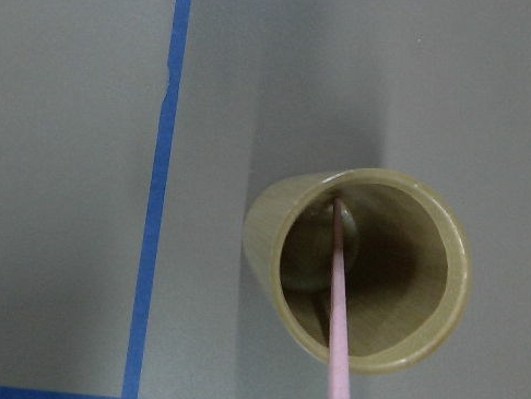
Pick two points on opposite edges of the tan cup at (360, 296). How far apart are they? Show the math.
True span ≈ 7.9 cm
Edge pixels: (347, 170), (368, 371)
Span in the image = √((368 - 347)² + (371 - 170)²) = 202 px
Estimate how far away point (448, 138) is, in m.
0.342
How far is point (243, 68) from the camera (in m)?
0.337
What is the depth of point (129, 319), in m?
0.317
